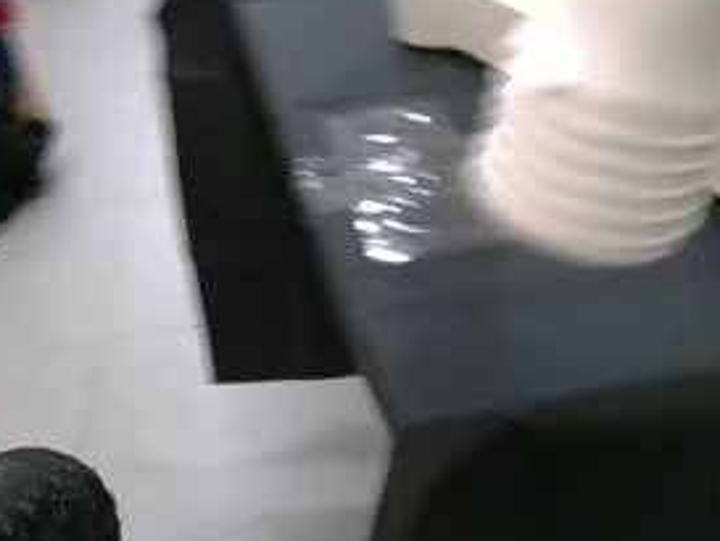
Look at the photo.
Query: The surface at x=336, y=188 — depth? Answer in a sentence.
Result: The distance between the lens and the surface at x=336, y=188 is 45.0 centimeters.
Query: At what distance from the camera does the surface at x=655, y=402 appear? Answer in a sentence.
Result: In this image, the depth of the surface at x=655, y=402 is roughly 30.2 centimeters.
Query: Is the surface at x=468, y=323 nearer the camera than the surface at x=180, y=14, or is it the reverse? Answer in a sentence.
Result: When the surface at x=468, y=323 and the surface at x=180, y=14 are compared by distance to the camera, the closer is the surface at x=468, y=323.
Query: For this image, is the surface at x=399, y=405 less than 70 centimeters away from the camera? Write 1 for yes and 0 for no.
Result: 1
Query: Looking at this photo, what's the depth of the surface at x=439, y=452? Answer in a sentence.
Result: In camera coordinates, the surface at x=439, y=452 has a depth of 30.0 centimeters.
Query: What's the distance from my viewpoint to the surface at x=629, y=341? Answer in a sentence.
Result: The image puts the surface at x=629, y=341 at a depth of 32.4 centimeters.
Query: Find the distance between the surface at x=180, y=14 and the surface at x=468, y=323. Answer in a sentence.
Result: Taking depth into account, the surface at x=180, y=14 and the surface at x=468, y=323 are 78.2 centimeters apart.
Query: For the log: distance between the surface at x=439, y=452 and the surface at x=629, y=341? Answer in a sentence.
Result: The actual distance between the surface at x=439, y=452 and the surface at x=629, y=341 is close to 7.0 centimeters.
